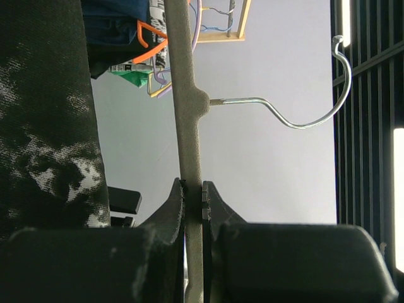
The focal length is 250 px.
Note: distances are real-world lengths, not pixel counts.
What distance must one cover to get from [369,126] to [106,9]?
267.6 cm

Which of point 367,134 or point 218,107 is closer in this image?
point 218,107

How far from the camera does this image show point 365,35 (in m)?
2.209

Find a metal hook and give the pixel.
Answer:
(303, 126)

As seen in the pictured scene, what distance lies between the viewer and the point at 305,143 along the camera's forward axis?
2.808ft

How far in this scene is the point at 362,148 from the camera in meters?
2.476

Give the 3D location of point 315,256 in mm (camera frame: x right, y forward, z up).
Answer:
(15, 32, -13)

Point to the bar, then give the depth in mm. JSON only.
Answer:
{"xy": [188, 127], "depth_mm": 124}

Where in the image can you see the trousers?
(44, 139)

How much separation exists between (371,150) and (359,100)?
54.4 cm

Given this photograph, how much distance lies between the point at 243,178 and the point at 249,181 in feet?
0.078

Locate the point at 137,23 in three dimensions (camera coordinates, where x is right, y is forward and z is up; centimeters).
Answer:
(-10.9, 41.4, 21.9)

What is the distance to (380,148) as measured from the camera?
2.211 m

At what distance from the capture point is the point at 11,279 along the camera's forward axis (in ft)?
0.097

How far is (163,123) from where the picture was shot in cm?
86.3

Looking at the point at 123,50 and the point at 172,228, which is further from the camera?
the point at 123,50

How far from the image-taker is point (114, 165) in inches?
34.36

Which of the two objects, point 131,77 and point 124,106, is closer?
point 131,77

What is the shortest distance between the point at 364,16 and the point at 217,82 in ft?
7.038

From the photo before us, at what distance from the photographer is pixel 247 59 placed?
0.851 metres
